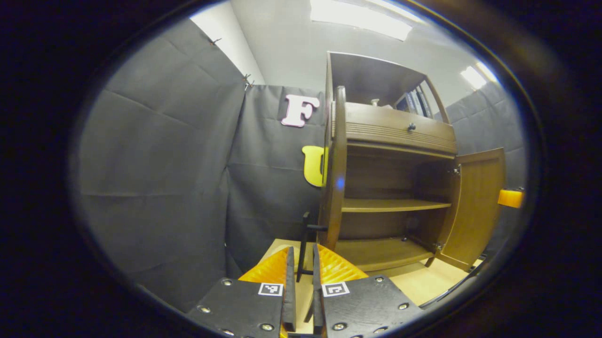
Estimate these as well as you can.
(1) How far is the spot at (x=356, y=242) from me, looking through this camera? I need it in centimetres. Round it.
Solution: ~29 centimetres
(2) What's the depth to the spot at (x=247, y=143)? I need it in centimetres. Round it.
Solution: ~44 centimetres
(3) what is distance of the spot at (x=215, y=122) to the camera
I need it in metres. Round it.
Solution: ~0.36 metres
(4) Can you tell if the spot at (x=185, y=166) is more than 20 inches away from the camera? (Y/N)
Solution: N
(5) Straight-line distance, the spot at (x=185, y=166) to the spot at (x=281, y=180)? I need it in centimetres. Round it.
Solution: ~27 centimetres
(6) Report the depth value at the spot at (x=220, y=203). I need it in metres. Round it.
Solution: ~0.38 metres
